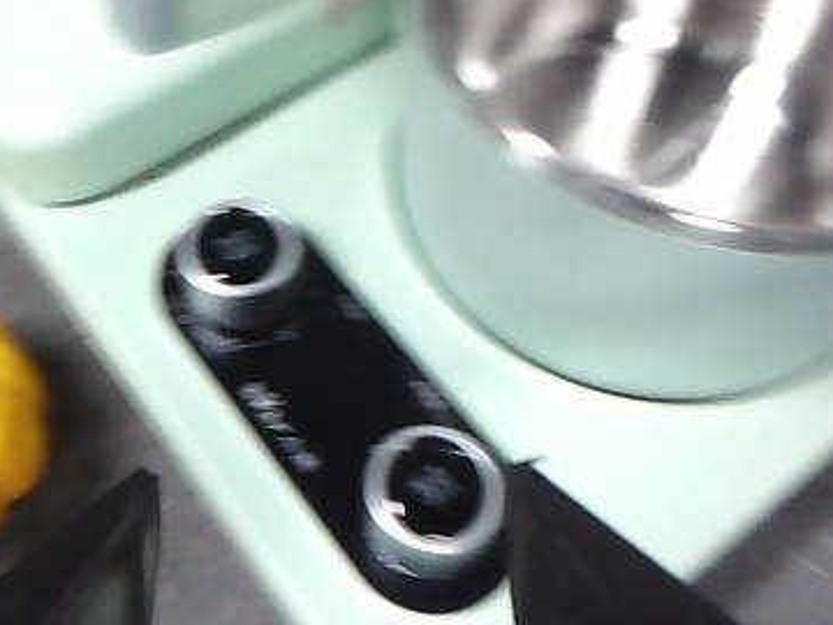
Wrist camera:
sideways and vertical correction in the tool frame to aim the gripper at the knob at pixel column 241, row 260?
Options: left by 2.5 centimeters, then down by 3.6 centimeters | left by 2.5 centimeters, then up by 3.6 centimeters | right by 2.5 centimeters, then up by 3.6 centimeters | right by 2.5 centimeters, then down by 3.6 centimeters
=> left by 2.5 centimeters, then down by 3.6 centimeters
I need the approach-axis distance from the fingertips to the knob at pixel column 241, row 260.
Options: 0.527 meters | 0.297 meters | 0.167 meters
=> 0.167 meters
